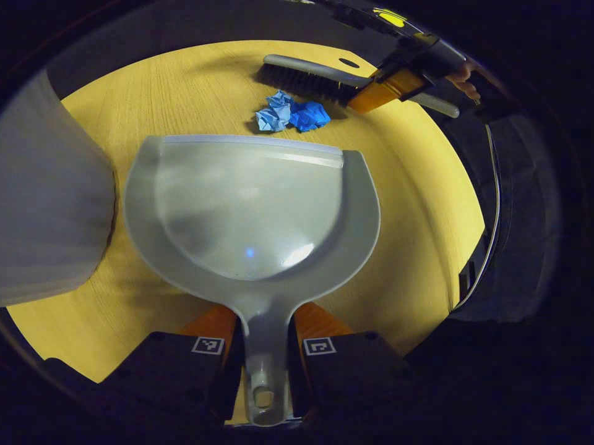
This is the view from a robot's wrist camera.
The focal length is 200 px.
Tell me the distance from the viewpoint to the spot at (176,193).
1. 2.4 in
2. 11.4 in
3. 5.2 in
3.
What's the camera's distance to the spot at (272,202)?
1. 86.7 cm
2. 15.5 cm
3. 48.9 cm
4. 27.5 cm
2.
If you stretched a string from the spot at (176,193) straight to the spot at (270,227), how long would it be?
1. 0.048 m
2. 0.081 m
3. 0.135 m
2.
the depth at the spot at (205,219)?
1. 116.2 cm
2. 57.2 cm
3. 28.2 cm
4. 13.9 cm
4.
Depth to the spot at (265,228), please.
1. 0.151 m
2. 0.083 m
1.
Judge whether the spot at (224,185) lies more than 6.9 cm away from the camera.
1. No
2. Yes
2.
